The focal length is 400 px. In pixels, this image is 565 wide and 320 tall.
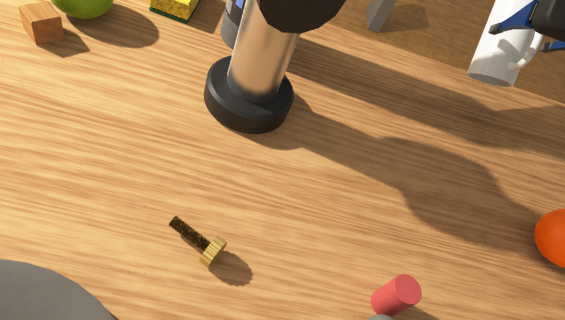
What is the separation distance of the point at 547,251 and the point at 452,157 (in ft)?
0.54

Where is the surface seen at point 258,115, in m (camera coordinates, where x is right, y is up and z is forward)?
(-0.028, 0.051, 0.467)

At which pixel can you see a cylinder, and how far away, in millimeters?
[396, 295], 372 millimeters

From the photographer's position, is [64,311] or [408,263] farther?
[408,263]

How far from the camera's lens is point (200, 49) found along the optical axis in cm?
55.5

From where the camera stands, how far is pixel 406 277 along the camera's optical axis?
15.12 inches

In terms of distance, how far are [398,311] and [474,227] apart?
19.5 centimetres

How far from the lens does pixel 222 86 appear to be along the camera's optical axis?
477 mm

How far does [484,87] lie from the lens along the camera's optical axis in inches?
28.27

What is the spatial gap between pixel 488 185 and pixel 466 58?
2024 mm

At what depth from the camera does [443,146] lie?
0.59 m

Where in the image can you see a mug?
[503, 48]

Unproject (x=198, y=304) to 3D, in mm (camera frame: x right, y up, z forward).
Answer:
(-75, -129, 360)

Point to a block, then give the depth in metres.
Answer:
(41, 22), 0.456 metres

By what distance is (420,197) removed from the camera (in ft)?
1.70

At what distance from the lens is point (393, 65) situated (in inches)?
26.53

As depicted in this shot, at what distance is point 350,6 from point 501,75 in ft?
6.11

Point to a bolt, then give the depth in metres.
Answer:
(200, 241), 0.375 metres

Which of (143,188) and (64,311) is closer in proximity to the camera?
(64,311)

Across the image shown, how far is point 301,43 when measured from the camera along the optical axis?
2.076 ft

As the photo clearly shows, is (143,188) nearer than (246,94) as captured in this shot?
Yes
